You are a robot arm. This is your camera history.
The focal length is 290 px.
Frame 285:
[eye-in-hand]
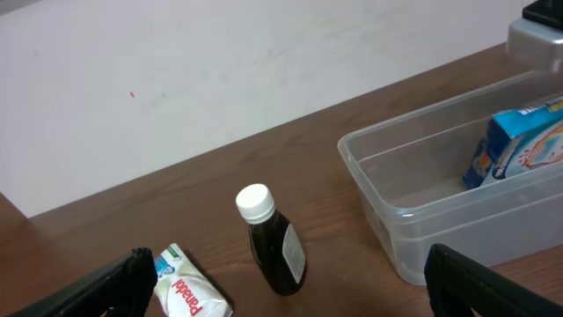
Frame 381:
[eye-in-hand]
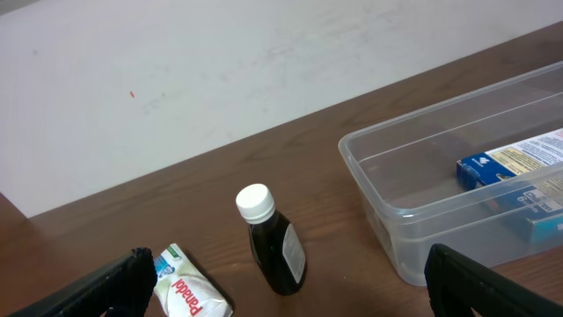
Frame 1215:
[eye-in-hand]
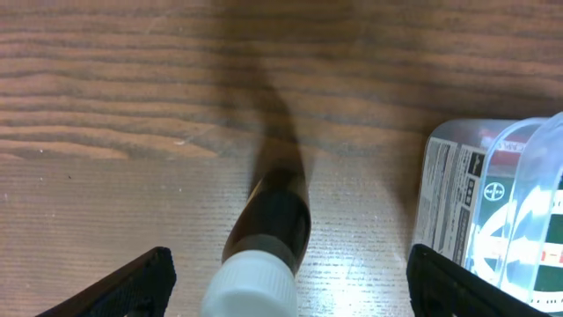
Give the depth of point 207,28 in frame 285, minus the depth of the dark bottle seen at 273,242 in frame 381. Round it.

0.27 m

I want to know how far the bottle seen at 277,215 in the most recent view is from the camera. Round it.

about 0.12 m

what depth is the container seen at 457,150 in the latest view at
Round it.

about 0.14 m

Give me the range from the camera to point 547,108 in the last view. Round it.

about 0.17 m

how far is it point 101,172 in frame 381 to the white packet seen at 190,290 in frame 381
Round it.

about 0.46 m

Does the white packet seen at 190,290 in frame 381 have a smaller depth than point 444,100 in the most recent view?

no

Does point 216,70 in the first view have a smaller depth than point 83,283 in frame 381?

no

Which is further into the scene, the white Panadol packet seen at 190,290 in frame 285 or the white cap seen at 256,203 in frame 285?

the white Panadol packet

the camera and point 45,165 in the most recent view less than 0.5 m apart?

yes

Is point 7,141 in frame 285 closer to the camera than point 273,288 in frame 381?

no

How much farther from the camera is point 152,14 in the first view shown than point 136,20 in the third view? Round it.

0.32 m

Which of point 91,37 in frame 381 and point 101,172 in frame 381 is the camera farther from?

point 101,172 in frame 381

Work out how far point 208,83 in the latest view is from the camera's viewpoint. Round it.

about 0.18 m

